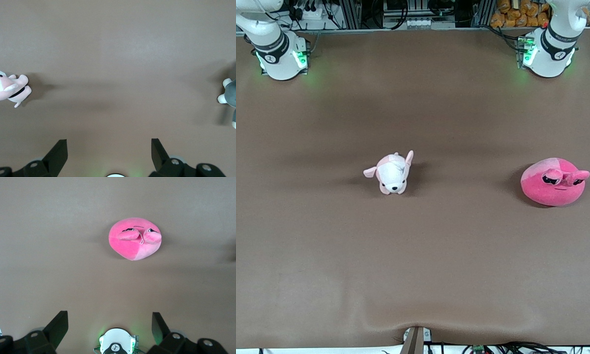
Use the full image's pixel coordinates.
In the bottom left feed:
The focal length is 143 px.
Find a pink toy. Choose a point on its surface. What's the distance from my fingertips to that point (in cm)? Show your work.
Where the fingertips would meet: pixel (110, 321), depth: about 16.4 cm
Pink toy: pixel (134, 238), depth: about 40.8 cm
Forward = object depth - fingertip depth = 40.8 - 16.4 = 24.4 cm
Right of the fingertips: about 5.4 cm
Down from the fingertips: about -14.3 cm
Distance = sqrt(forward^2 + right^2 + down^2) = sqrt(24.4^2 + 5.4^2 + (-14.3)^2) = 28.8 cm
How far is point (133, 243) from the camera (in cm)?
43.5
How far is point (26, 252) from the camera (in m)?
0.626
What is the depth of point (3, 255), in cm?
64.0
